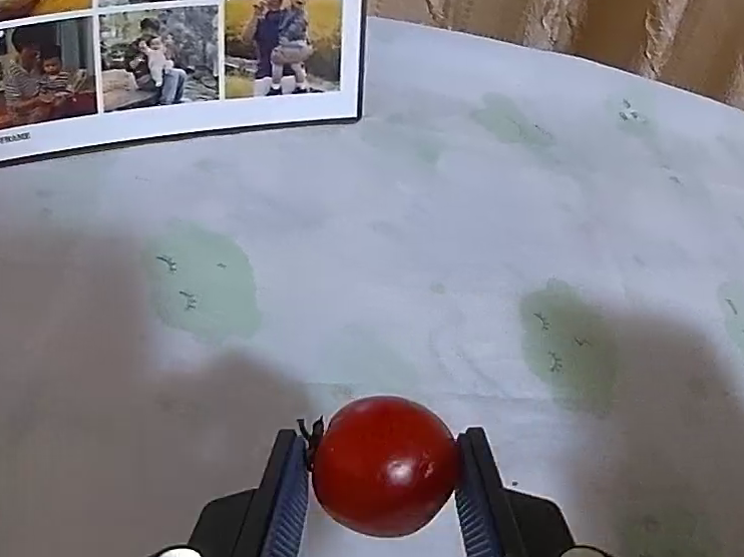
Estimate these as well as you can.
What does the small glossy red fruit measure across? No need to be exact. 1 inch
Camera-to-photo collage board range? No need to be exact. 10 inches
